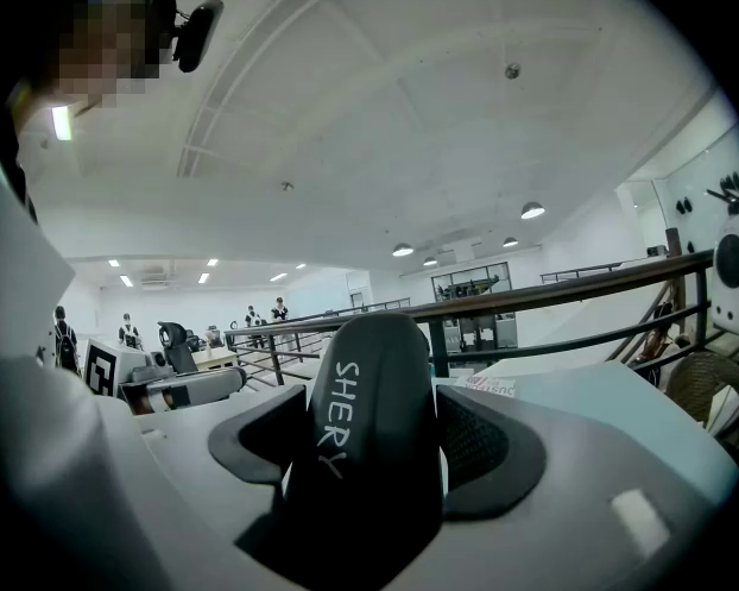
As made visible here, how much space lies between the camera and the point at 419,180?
11.294 feet

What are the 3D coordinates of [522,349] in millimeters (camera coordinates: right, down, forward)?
(580, 203, 544)

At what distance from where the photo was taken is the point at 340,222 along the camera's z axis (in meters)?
4.386

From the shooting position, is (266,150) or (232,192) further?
(232,192)

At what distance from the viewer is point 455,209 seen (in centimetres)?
469.4

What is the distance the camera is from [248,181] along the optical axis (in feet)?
8.238

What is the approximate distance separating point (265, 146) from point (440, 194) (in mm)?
3861

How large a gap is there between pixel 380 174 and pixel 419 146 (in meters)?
0.930

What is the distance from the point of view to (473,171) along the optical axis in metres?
3.113

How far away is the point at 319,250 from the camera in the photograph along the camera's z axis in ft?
13.218

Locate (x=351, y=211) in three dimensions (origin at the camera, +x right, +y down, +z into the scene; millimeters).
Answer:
(-470, -2150, 4303)

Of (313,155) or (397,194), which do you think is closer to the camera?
(313,155)

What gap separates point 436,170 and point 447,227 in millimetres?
3055

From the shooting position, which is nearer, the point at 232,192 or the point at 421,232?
the point at 232,192

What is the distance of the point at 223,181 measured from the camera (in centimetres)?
222.8

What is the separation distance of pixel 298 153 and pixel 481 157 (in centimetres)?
340.2

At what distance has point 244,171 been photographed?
2.272 m
